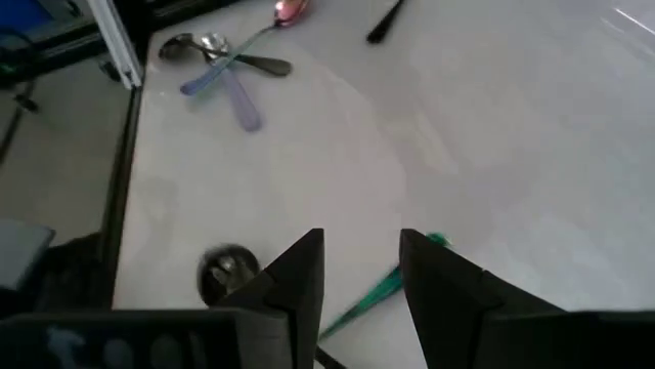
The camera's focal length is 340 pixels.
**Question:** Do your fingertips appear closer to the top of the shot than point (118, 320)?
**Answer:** yes

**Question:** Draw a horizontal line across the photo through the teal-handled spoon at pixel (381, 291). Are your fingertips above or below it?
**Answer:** above

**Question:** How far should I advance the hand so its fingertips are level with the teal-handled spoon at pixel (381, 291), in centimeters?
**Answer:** approx. 7.7 centimeters

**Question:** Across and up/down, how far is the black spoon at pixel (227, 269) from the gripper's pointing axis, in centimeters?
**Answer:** left by 8.2 centimeters / down by 7.6 centimeters

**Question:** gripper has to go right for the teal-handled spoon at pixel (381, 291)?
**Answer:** yes

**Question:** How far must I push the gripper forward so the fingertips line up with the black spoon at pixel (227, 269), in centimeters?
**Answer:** approx. 9.7 centimeters

